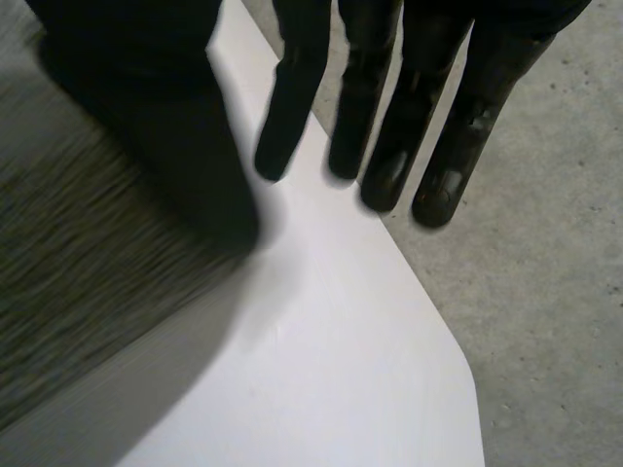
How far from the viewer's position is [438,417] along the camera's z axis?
346 mm

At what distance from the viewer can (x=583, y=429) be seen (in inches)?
21.17

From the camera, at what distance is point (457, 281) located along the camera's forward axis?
545 mm

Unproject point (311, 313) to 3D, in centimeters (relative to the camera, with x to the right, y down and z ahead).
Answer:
(0.2, 5.3, 24.4)

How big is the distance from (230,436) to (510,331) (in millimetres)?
504

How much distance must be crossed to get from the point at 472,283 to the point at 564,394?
20.2 cm

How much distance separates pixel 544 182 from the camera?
18.84 inches

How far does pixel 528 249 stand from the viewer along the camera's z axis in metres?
0.50

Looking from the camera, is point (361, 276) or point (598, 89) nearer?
point (361, 276)

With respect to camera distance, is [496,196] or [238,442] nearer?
[238,442]

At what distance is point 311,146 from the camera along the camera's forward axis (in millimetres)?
447

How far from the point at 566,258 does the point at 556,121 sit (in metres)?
0.17

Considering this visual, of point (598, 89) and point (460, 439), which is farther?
point (598, 89)

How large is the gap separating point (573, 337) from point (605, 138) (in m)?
0.26

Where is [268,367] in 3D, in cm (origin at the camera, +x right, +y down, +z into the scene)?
(-1.9, 6.6, 18.5)

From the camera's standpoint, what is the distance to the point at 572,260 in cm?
49.0

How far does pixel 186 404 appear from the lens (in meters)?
0.14

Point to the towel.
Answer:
(87, 281)
